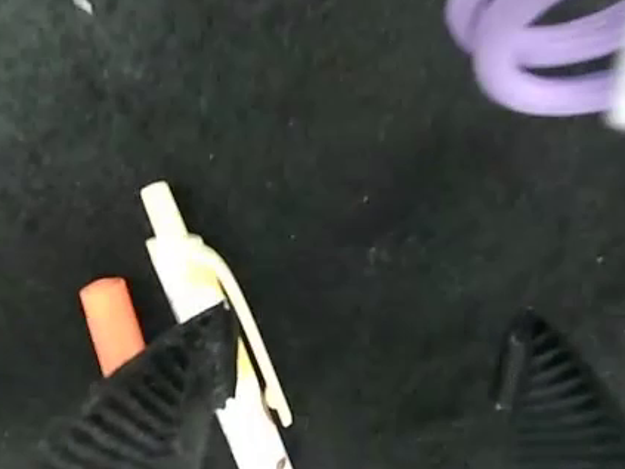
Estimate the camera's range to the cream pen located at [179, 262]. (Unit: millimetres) ~138 mm.
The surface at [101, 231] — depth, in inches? ~5.6 in.
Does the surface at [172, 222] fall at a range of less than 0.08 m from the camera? Nope.
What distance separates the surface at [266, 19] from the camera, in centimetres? ~13.4 cm.
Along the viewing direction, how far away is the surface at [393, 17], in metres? ~0.135 m.
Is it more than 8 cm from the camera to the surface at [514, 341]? Yep.
